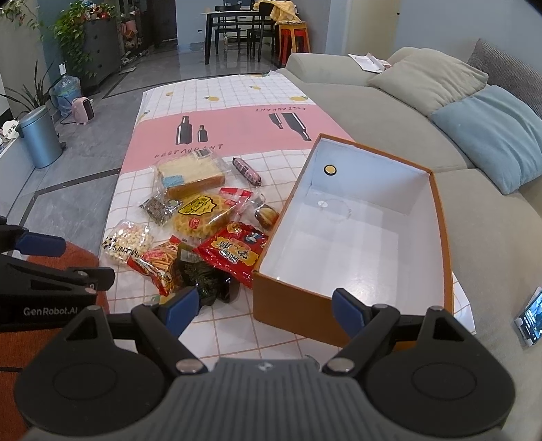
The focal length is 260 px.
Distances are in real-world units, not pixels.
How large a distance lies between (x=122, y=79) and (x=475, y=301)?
12.308ft

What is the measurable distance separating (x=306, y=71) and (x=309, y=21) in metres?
2.021

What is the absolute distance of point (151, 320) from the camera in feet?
0.242

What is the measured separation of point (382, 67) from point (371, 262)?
1255 millimetres

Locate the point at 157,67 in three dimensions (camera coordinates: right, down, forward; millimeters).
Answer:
(-1567, -2161, 2873)

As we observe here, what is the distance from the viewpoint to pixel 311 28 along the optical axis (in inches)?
90.16

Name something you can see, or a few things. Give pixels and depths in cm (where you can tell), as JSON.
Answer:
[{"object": "phone", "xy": [531, 316]}, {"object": "orange box", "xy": [291, 304], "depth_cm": 24.5}, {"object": "grey sofa", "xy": [356, 101], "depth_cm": 86.8}, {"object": "blue cushion", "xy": [493, 132]}]

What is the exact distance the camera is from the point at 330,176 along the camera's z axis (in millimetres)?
467

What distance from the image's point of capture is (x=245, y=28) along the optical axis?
3.156 m

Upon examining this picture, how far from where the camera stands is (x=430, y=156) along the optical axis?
24.99 inches

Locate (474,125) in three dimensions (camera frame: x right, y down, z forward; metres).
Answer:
(0.689, -0.330, 0.619)

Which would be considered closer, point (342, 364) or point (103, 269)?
point (342, 364)

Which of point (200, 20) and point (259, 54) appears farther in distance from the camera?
point (200, 20)

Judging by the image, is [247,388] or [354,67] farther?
[354,67]

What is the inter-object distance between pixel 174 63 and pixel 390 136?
3490 mm

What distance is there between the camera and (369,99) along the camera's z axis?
89.7 cm

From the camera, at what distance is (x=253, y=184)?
488 mm

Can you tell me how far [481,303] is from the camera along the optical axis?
1.061ft
